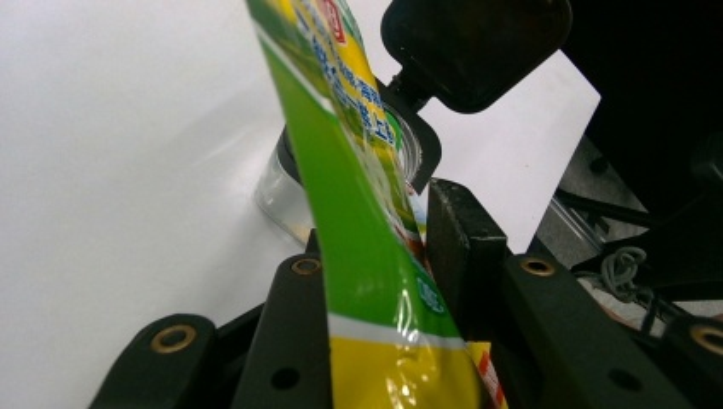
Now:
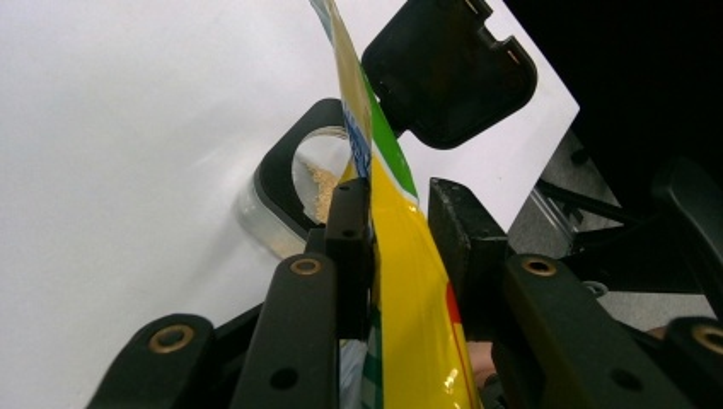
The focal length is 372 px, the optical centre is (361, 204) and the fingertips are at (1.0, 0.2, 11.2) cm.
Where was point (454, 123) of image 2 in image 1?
[482, 82]
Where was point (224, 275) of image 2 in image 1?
[247, 264]
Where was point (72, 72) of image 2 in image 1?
[94, 65]
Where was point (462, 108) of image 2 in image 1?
[492, 62]
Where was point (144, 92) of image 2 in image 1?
[163, 83]
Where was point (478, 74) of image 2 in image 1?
[505, 32]
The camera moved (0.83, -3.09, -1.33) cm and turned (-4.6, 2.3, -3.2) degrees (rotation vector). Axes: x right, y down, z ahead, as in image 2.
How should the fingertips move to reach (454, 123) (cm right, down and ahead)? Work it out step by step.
Same point in image 1: (482, 82)
Lens distortion: small
With the camera's turn undone = (482, 82) rotated by (4.6, -2.3, 3.2) degrees = (477, 57)
Shift in y = 57 − 123 = -66 px
Pixels from centre = 57 − 204 = -147 px
Depth = (focal length × move down − pixels from centre × move ahead) ÷ shift = (372 × (-3.09) − (-147) × (-1.33)) ÷ (-66) = (-1149.48 − 195.51) ÷ (-66) = -1344.99 ÷ (-66) = 20.4 cm
Right of the camera = (x − centre x) × depth ÷ focal length = (454 − 361) × 20.4 ÷ 372 = 5.1 cm
Down from the camera = (y − centre y) × depth ÷ focal length = (123 − 204) × 20.4 ÷ 372 = -4.4 cm
From the fingertips = (right, down, depth) − fingertips = (5.1, -4.4, 20.4) − (1.0, 0.2, 11.2) = (4.1, -4.6, 9.2) cm
Is that point where the fingertips would close? no
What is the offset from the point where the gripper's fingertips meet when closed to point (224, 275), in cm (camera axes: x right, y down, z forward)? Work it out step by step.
Same point in image 1: (247, 264)
Lens distortion: small
With the camera's turn undone = (247, 264) rotated by (4.6, -2.3, 3.2) degrees = (229, 227)
Shift in y = 227 − 275 = -48 px
Pixels from centre = 227 − 204 = 23 px
Depth = (focal length × move down − pixels from centre × move ahead) ÷ shift = (372 × (-3.09) − 23 × (-1.33)) ÷ (-48) = (-1149.48 − (-30.59)) ÷ (-48) = -1118.89 ÷ (-48) = 23.3 cm
Right of the camera = (x − centre x) × depth ÷ focal length = (224 − 361) × 23.3 ÷ 372 = -8.6 cm
Down from the camera = (y − centre y) × depth ÷ focal length = (275 − 204) × 23.3 ÷ 372 = 4.4 cm
From the fingertips = (right, down, depth) − fingertips = (-8.6, 4.4, 23.3) − (1.0, 0.2, 11.2) = (-9.6, 4.2, 12.1) cm
Is that point where the fingertips would close? no
